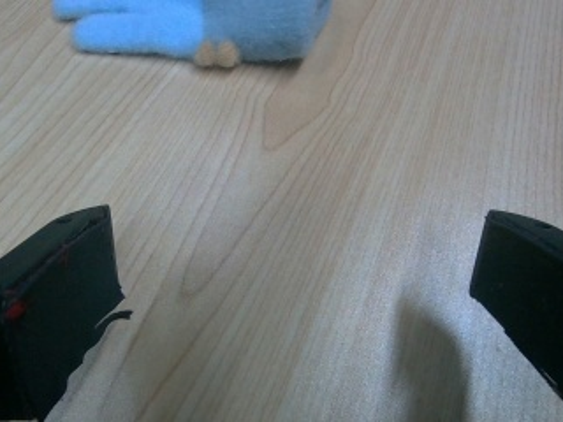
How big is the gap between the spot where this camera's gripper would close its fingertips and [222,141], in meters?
0.046

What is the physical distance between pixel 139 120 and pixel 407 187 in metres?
0.099

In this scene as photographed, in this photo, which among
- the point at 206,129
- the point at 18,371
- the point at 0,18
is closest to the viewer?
the point at 18,371

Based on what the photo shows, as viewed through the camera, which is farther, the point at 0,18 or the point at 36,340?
the point at 0,18

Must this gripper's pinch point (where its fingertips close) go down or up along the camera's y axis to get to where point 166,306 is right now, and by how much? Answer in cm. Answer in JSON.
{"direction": "down", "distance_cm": 2.0}

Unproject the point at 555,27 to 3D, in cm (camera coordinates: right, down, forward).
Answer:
(12.4, -8.4, 18.1)

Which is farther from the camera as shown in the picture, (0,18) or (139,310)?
(0,18)

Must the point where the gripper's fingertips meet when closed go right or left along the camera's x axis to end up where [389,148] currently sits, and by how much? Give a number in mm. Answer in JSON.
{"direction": "right", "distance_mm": 35}

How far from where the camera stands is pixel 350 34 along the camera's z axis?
0.173 metres

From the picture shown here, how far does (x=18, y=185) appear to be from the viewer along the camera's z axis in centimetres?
12.3

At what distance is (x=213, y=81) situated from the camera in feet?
0.502

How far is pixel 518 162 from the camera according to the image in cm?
13.6

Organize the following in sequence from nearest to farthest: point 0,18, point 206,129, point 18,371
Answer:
point 18,371, point 206,129, point 0,18

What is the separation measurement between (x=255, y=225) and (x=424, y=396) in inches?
2.50

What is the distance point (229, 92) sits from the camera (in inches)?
5.91

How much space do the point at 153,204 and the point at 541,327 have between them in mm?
104

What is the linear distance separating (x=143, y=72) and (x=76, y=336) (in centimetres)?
11.7

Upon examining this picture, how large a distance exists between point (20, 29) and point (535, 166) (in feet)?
0.730

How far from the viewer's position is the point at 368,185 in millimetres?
128

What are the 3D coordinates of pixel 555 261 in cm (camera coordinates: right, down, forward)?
(4.8, 0.9, 7.0)

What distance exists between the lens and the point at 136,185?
124 mm

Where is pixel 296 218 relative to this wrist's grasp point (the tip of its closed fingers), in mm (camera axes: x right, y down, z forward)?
(1, -4, 7)

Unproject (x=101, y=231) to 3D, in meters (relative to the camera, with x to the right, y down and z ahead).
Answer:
(-0.039, 0.004, 0.080)

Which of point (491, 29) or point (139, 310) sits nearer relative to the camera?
point (139, 310)

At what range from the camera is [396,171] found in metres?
0.132

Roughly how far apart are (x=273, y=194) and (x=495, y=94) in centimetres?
10.1

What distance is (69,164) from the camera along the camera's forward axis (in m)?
0.128
